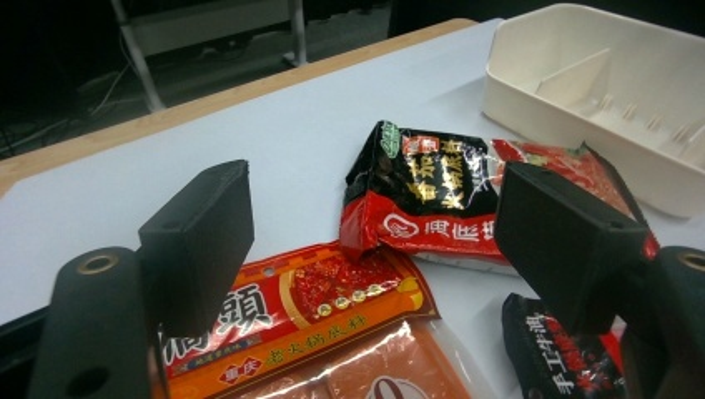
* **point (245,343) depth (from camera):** 0.20 metres.
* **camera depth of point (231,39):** 2.03 metres.
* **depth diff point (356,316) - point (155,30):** -1.24 metres.
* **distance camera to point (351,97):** 0.43 metres.
